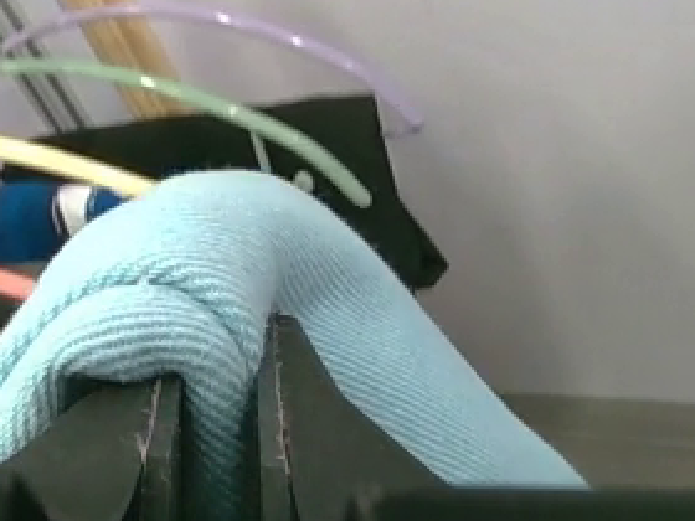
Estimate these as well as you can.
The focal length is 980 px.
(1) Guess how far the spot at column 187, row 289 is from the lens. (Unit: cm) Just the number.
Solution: 11.3
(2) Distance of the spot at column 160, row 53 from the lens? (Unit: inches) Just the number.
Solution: 25.8
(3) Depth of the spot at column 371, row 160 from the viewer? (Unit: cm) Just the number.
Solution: 56.6
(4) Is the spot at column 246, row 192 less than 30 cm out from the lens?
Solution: Yes
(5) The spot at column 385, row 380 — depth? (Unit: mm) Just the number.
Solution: 153
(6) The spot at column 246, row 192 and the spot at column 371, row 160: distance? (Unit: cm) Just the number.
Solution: 42.9
